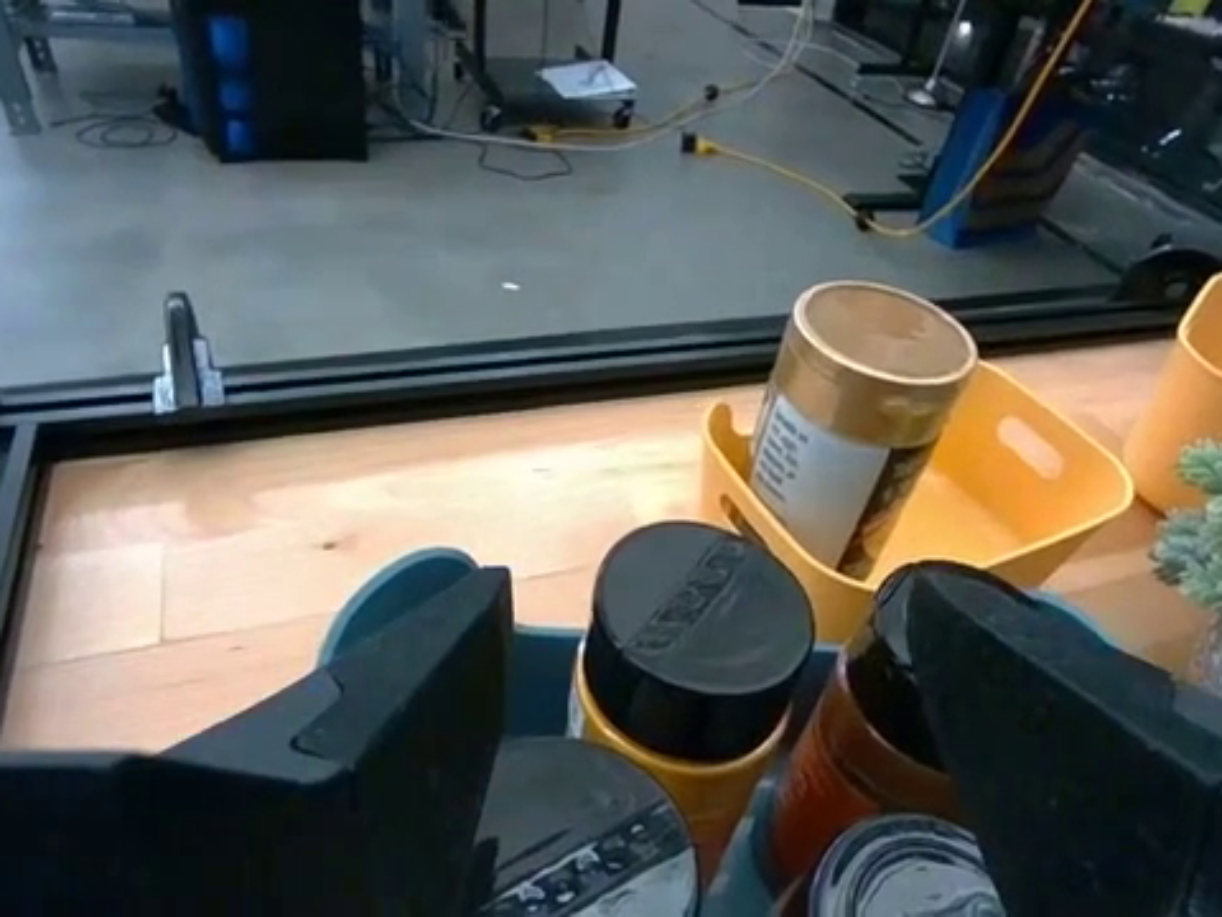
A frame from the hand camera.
Query: Which sideways nudge to the black cap at (701, 612) is the risky one with the black frame rail at (52, 424) nearby, left or right from the camera's view?
Result: left
Query: To touch the black cap at (701, 612) and then the black frame rail at (52, 424), should the gripper travel to the right or left?
Result: left
Query: Imagine arms parked at each side of the frame. Which arm, left or right, would need to stretch more to reach the yellow tray at (1024, 485)?
Result: left
Query: In a depth map where nearer surfaces are rendered brighter, which of the black cap at (701, 612) or the black frame rail at (52, 424) would appear darker?
Result: the black frame rail
